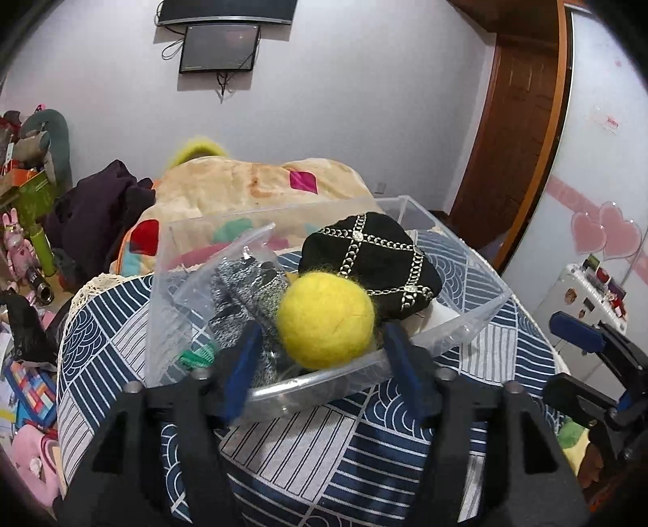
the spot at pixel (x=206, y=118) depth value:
1099 mm
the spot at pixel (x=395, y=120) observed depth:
1515 mm
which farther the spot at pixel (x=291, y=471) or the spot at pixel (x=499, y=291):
The spot at pixel (x=499, y=291)
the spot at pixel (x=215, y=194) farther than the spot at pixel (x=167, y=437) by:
467 mm
